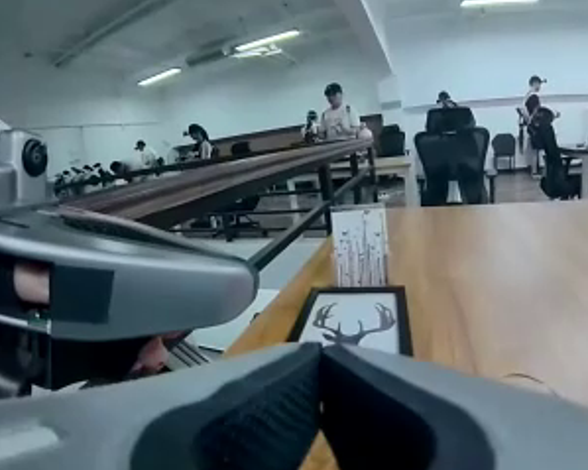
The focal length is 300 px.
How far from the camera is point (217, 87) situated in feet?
18.176

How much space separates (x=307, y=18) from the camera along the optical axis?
438.6cm

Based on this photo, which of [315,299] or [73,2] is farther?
[73,2]

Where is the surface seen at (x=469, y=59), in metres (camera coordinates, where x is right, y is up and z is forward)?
(3.238, 3.195, 4.385)

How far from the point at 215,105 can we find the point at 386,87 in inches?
135.34

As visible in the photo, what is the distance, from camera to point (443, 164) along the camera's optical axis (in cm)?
194.6

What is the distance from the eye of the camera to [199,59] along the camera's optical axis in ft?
16.626

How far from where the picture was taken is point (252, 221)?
366.7 centimetres

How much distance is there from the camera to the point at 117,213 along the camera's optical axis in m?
0.350

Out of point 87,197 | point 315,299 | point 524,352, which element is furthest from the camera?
point 315,299

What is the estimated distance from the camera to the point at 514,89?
13.944 feet

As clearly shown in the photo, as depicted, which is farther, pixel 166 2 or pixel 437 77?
pixel 437 77

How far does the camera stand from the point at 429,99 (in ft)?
15.855

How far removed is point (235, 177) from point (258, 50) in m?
5.470

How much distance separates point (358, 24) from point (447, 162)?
182.2 cm

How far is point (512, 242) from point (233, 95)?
19.551ft

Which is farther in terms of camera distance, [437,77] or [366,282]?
[437,77]

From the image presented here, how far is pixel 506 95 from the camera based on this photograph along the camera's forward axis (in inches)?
171.25

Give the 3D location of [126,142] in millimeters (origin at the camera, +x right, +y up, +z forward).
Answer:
(-3510, 1842, 5604)

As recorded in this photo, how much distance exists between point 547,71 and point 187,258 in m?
6.677

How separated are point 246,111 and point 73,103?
3487 mm

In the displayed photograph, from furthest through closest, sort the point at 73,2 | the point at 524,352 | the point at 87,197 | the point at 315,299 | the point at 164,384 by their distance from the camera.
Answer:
1. the point at 73,2
2. the point at 315,299
3. the point at 87,197
4. the point at 524,352
5. the point at 164,384

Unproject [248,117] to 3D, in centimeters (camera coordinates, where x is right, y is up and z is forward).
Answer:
(-92.2, 232.2, 557.7)
